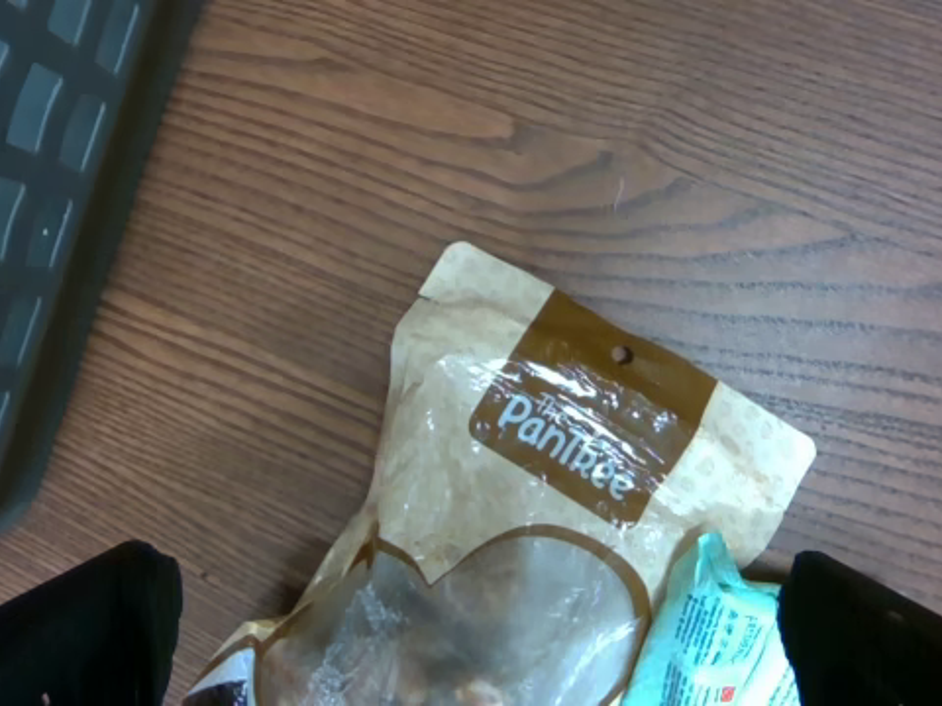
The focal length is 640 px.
**Question:** Should the gripper head right in the camera's view if it wants to get sideways closer to the teal packet at column 713, row 659?
1: yes
2: no
**Answer:** 1

**Question:** To separate the teal packet at column 713, row 659 from the gripper, is it good advice to move the teal packet at column 713, row 659 toward the camera image's right?
1: no
2: yes
**Answer:** 2

